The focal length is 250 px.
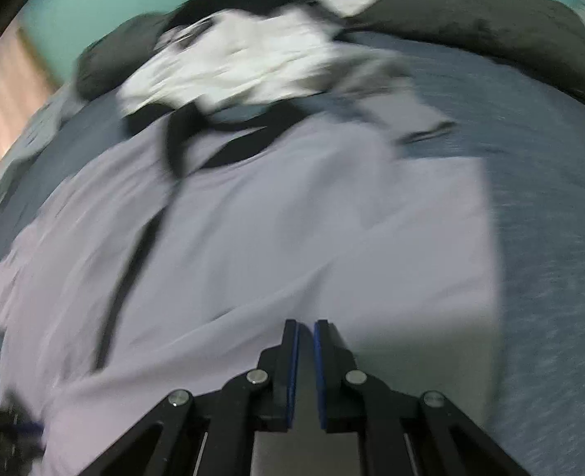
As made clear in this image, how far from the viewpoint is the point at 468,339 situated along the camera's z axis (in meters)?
0.094

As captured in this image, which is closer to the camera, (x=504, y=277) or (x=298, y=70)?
(x=504, y=277)

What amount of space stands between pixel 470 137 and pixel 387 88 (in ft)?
0.351

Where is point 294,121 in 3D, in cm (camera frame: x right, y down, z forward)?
(0.0, -9.8, 19.7)

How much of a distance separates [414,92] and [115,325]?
1.170 ft

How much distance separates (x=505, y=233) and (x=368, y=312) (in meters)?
0.118

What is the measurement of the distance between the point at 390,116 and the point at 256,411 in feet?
0.820

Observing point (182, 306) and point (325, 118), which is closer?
point (182, 306)

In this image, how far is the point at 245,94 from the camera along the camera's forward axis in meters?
0.293

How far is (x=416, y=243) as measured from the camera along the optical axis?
0.391 feet

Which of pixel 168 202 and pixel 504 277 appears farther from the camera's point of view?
pixel 168 202

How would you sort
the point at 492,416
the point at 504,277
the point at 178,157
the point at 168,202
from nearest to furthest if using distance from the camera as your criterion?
1. the point at 492,416
2. the point at 504,277
3. the point at 168,202
4. the point at 178,157

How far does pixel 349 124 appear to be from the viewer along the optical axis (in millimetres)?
182

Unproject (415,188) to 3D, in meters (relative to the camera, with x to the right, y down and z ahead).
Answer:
(0.073, -0.031, 0.139)

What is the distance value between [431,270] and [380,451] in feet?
0.300

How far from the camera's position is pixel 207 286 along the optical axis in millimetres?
134

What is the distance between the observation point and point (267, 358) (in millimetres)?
89

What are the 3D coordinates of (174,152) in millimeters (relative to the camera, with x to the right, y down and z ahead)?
(-116, -85, 221)

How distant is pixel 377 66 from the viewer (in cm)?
22.4

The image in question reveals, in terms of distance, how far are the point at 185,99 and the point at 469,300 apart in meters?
0.390

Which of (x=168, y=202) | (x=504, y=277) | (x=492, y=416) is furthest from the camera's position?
(x=168, y=202)

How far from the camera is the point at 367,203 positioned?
138mm

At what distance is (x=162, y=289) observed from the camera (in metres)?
0.139
